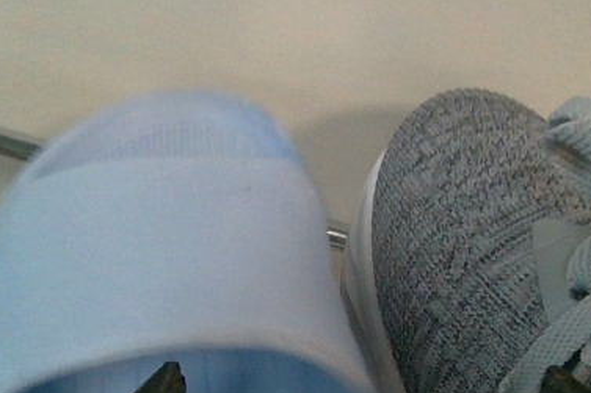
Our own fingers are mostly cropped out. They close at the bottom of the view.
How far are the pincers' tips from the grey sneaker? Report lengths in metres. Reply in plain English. Straight-line range from the fingertips to the grey sneaker: 0.044 meters.
